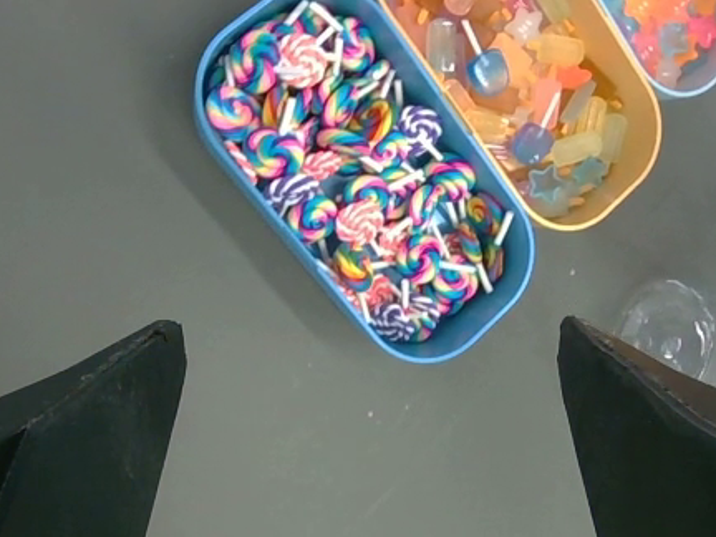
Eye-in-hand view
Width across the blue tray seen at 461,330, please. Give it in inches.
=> 4.2 inches
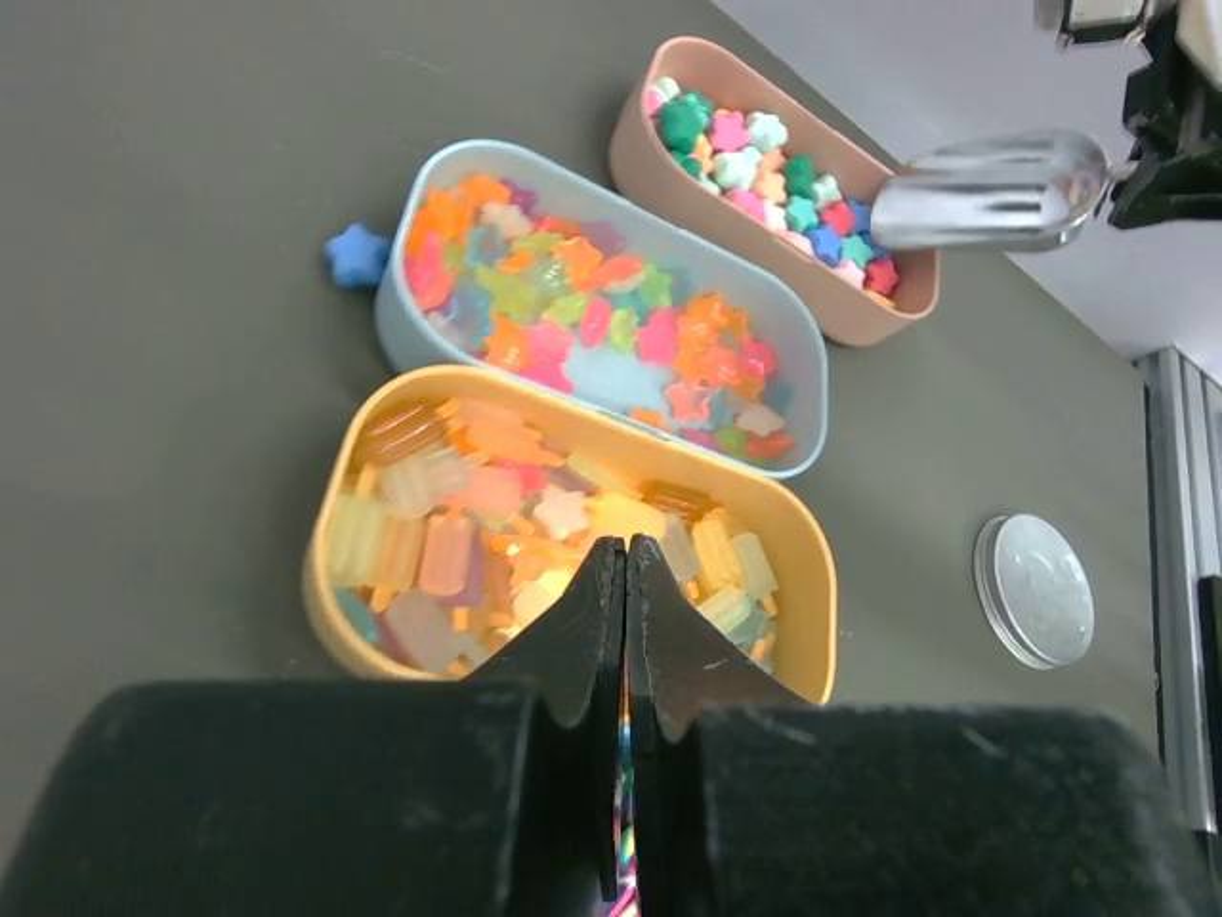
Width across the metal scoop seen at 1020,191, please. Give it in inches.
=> 2.2 inches
